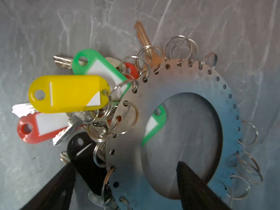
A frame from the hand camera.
the black tag at x=85, y=158 horizontal side vs hand: Left
required TCP move to reach the red tag at x=39, y=127: Left by 6 cm / up by 3 cm / forward by 1 cm
end effector advance needed to reach the green tag at x=97, y=65: 3 cm
left or right from the gripper to the yellow tag at x=67, y=92: Left
the green tag at x=97, y=65 above/below tool axis (wrist cam): Up by 6 cm
